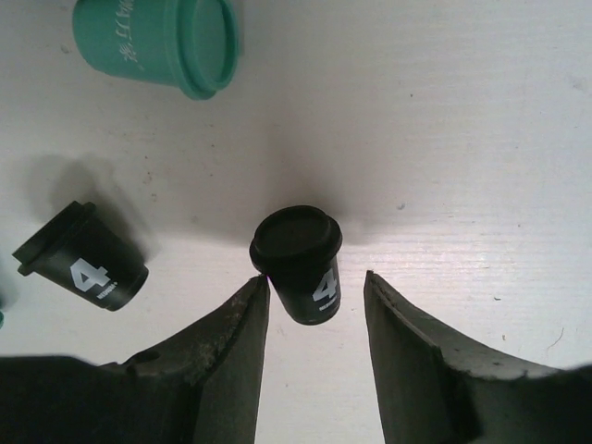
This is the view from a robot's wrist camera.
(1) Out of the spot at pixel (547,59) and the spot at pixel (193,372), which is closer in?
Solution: The spot at pixel (193,372).
